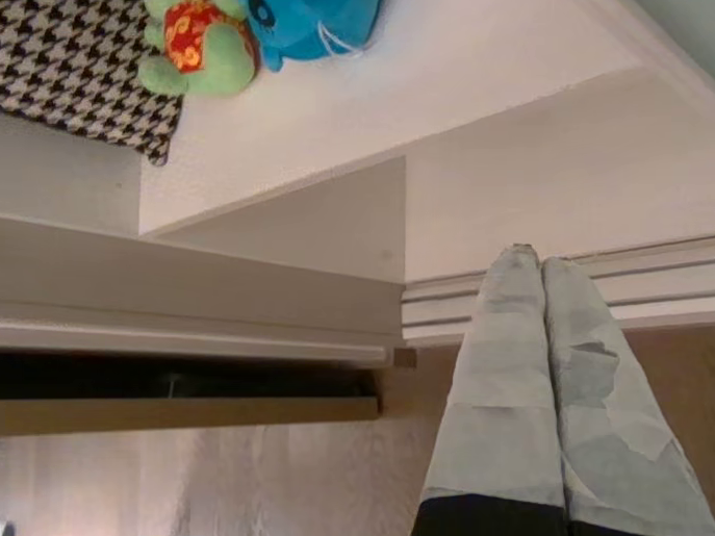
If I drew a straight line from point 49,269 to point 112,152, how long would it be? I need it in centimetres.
It's about 16 centimetres.
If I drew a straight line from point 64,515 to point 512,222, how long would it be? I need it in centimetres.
It's about 197 centimetres.
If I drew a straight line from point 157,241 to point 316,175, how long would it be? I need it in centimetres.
It's about 35 centimetres.
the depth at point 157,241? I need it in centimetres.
Around 90 centimetres.
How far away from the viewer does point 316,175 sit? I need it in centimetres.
I'd estimate 62 centimetres.
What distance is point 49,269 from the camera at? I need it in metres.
0.82 metres, roughly.
